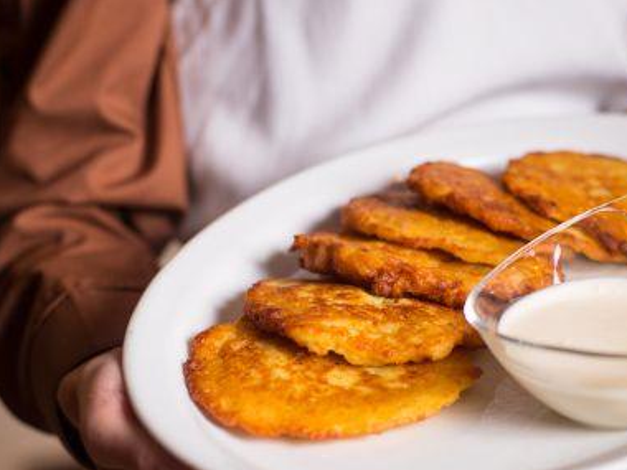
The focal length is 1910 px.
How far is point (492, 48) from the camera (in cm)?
97.7
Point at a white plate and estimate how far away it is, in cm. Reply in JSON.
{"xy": [495, 408], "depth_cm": 83.4}
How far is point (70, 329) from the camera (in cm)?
90.0
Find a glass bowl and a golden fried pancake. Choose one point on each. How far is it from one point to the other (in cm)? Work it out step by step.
Glass bowl: pixel (624, 307), depth ≈ 84.4 cm
Golden fried pancake: pixel (311, 386), depth ≈ 84.6 cm
Difference in the image plane ≈ 14.3 cm
Depth difference = 84.6 - 84.4 = 0.2 cm
Distance = √(difference in the image plane² + depth difference²) = √(14.3² + 0.2²) = 14.3 cm
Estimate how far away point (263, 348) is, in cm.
86.1
